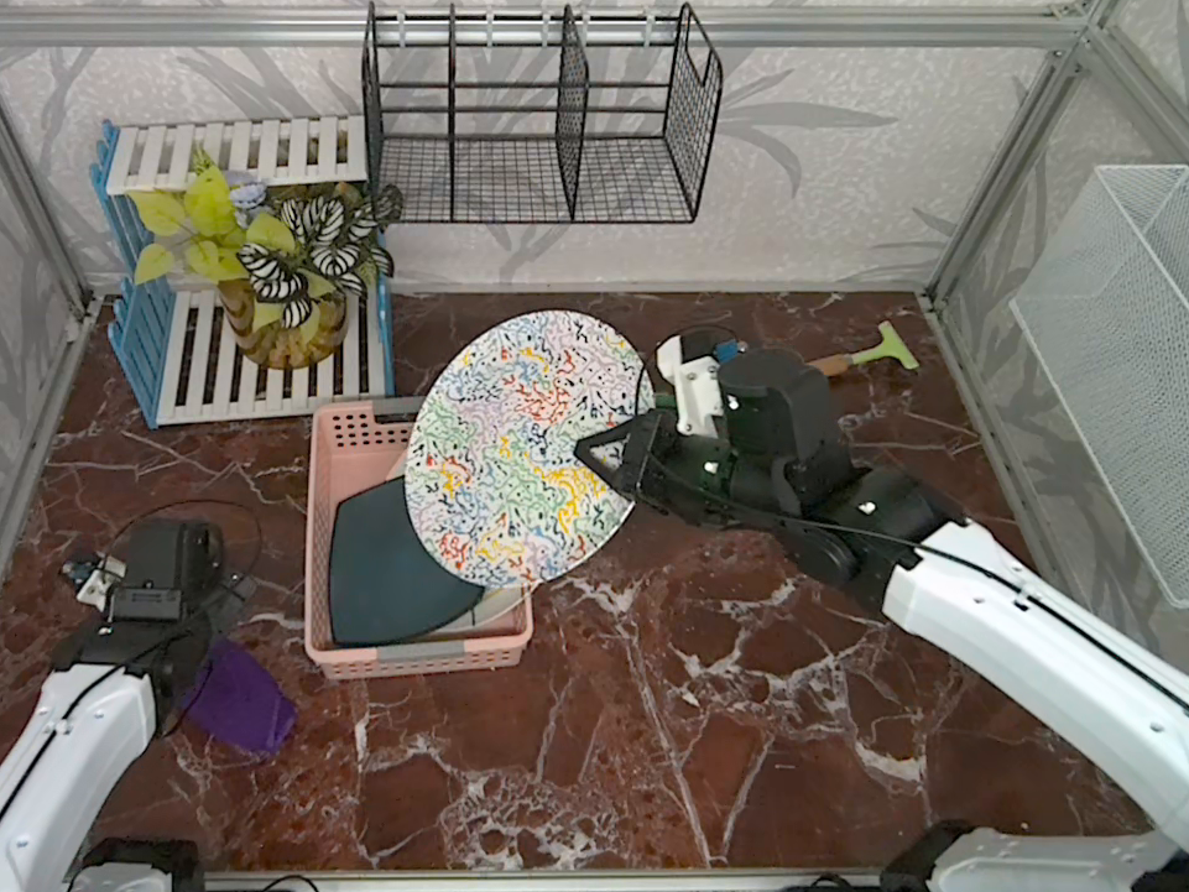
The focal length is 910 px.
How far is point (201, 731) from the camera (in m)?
0.850
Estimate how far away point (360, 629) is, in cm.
91.4
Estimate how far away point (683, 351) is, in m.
0.726
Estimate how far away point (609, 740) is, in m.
0.859
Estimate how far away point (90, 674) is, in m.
0.576
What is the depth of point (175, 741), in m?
0.858
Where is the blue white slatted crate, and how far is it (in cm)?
(175, 358), 114.1 cm
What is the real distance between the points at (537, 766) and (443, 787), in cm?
8.9
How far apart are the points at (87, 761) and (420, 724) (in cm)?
40.5
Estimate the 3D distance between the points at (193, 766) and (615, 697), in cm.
40.3
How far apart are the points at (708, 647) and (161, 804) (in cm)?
53.9
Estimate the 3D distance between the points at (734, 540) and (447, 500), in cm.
35.9
